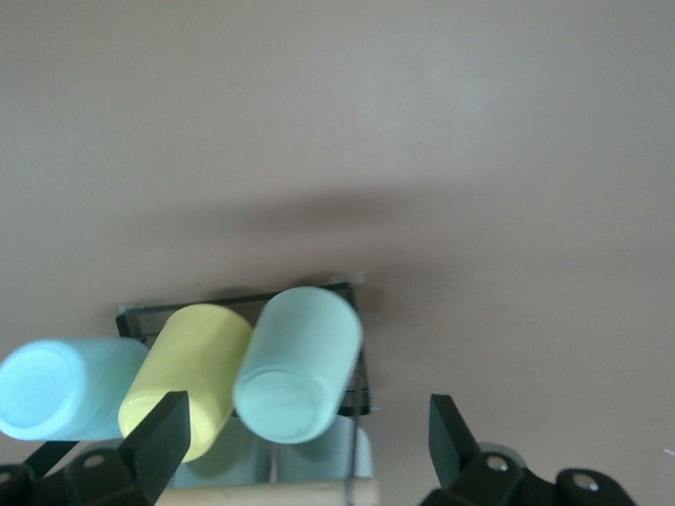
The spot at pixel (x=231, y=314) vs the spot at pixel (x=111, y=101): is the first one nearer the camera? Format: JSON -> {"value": true}
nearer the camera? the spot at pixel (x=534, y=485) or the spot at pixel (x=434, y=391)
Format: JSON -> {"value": "spot at pixel (x=534, y=485)"}
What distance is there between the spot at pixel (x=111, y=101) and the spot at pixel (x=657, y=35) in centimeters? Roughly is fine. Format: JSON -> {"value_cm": 44}
